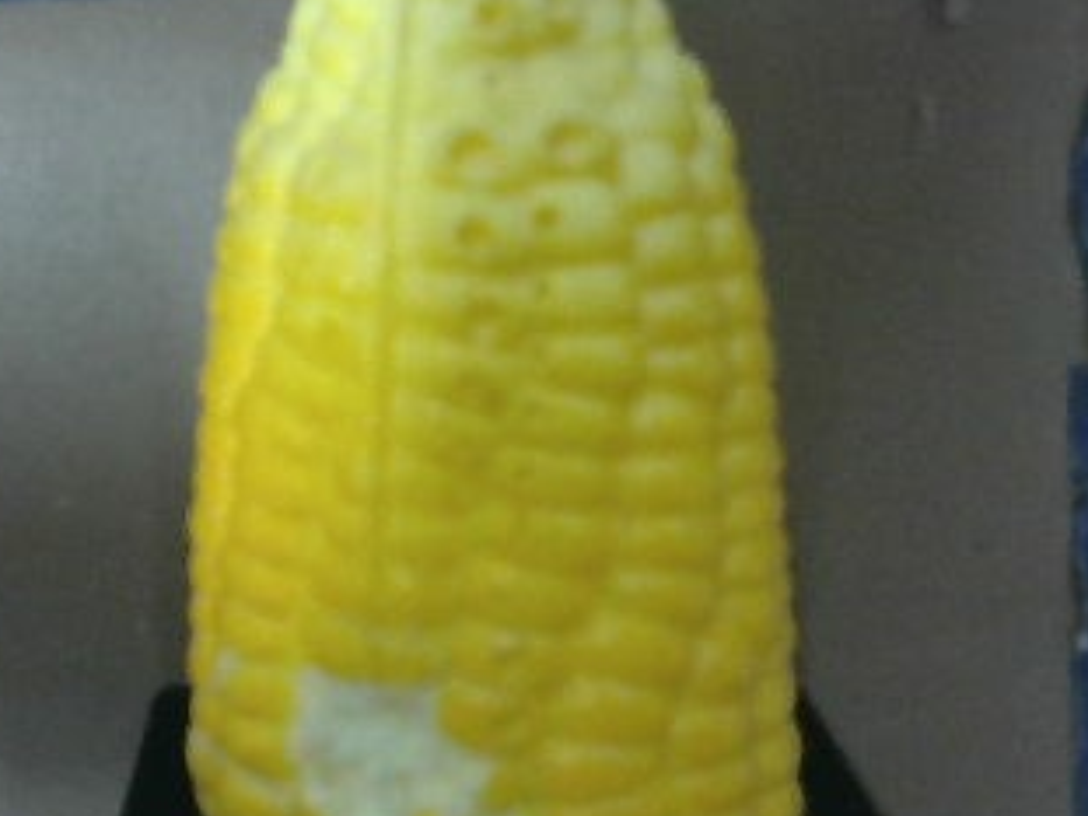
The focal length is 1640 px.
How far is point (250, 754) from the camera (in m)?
0.117
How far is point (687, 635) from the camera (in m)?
0.113
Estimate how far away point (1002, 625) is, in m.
0.165
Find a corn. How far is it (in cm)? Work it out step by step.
Location: (502, 509)
Edge pixels: (208, 337), (771, 337)
Size in the image = 771 − 208 = 563 px
Actual size ≈ 4.1 cm
Distance = focal length × actual size / size in the image = 1640 × 4.1 / 563 = 11.9 cm
